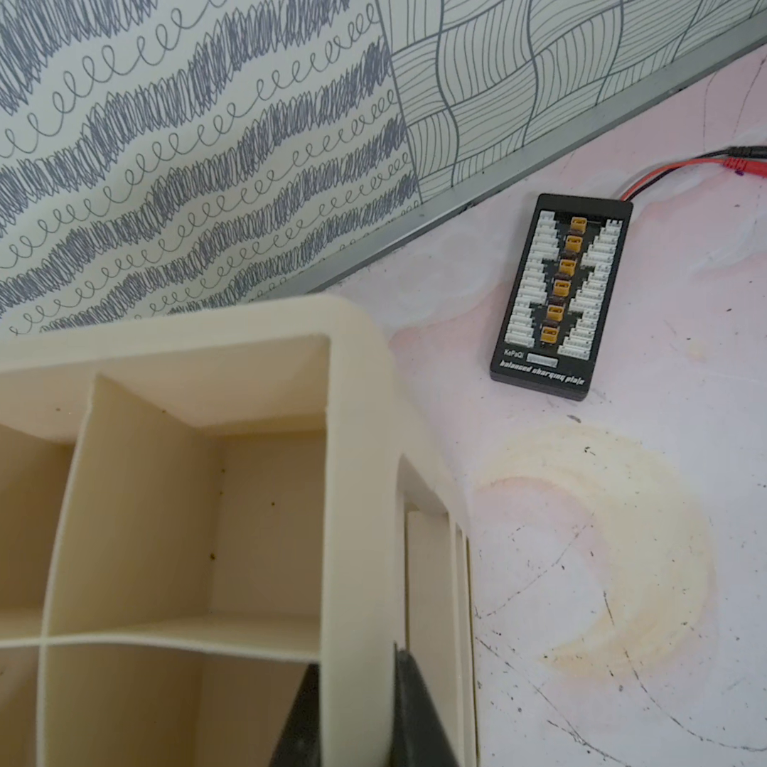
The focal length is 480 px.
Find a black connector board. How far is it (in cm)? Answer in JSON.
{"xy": [549, 340], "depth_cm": 34.1}
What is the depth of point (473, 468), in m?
0.35
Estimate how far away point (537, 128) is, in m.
0.41
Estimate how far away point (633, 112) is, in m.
0.40
